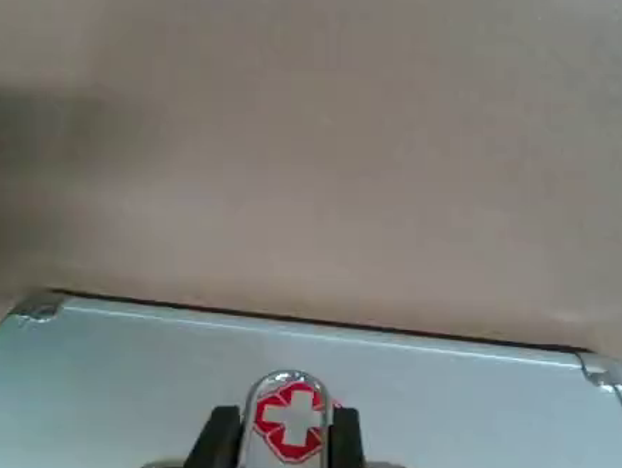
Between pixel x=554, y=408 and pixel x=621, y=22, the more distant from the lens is pixel x=554, y=408.
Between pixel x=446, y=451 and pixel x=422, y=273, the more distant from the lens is pixel x=422, y=273.
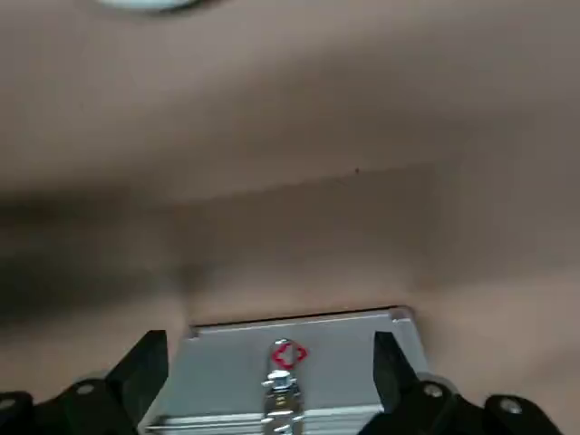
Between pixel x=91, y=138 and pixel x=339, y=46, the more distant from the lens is pixel x=91, y=138.
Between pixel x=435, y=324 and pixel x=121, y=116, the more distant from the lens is pixel x=435, y=324.
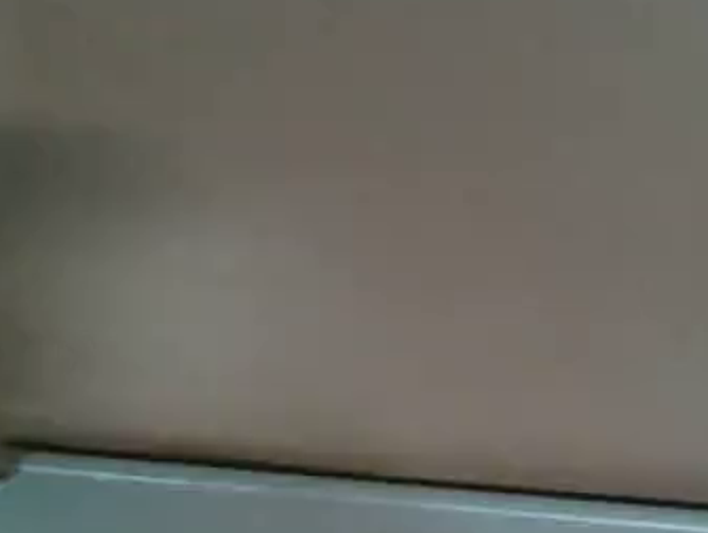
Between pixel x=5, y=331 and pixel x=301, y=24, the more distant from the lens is pixel x=5, y=331.
